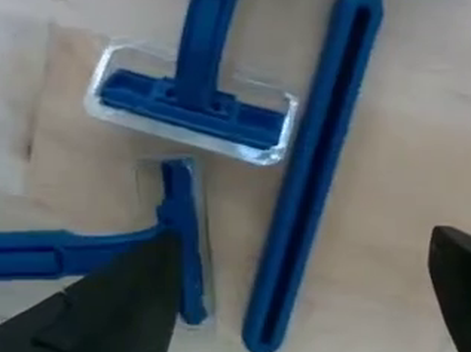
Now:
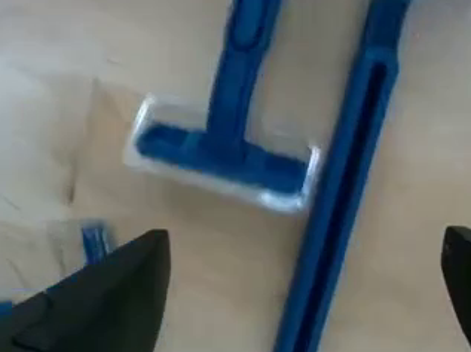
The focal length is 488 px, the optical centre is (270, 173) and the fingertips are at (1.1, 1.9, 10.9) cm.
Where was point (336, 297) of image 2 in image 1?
[312, 257]
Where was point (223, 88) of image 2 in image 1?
[193, 32]
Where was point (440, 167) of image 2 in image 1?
[422, 119]
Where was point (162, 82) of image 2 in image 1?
[124, 25]
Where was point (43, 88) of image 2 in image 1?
out of view
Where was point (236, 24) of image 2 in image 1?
out of view
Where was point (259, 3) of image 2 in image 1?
out of view
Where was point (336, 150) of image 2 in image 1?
[315, 103]
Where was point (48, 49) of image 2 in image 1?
out of view
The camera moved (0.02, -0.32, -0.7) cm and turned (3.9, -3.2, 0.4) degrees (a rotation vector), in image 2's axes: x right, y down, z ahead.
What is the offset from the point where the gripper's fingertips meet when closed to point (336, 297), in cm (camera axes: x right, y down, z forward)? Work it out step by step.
Match in image 1: (312, 257)
Lens distortion: small
Corrected for the turn = (312, 257) rotated by (-3.9, 3.2, -0.4) degrees = (341, 292)
Parallax in x = 341 - 336 = 5 px, too small to triangulate
Depth ~ 12.3 cm
Right of the camera = (x - centre x) * depth / focal length = (336 - 270) * 12.3 / 488 = 1.7 cm
Down from the camera = (y - centre y) * depth / focal length = (297 - 173) * 12.3 / 488 = 3.1 cm
Offset = (right, down, depth) - fingertips = (1.7, 3.1, 12.3) - (1.1, 1.9, 10.9) = (0.6, 1.2, 1.4) cm
If I closed now, would that point be between the fingertips? maybe
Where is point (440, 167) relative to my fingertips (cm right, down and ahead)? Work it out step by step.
Match in image 1: (422, 119)
Lens distortion: small
Corrected for the turn = (422, 119) rotated by (-3.9, 3.2, -0.4) degrees = (451, 151)
Parallax in y = 151 - 167 = -16 px
Pixels from centre = 151 - 173 = -22 px
Depth = (focal length * move down - pixels from centre * move ahead) / parallax = (488 * (-0.32) - (-22) * (-0.7)) / (-16) = (-156.16 - 15.4) / (-16) = -171.56 / (-16) = 10.7 cm
Right of the camera = (x - centre x) * depth / focal length = (440 - 270) * 10.7 / 488 = 3.7 cm
Down from the camera = (y - centre y) * depth / focal length = (167 - 173) * 10.7 / 488 = -0.1 cm
Offset = (right, down, depth) - fingertips = (3.7, -0.1, 10.7) - (1.1, 1.9, 10.9) = (2.6, -2.0, -0.2) cm
If I closed now, would that point be between the fingertips? no
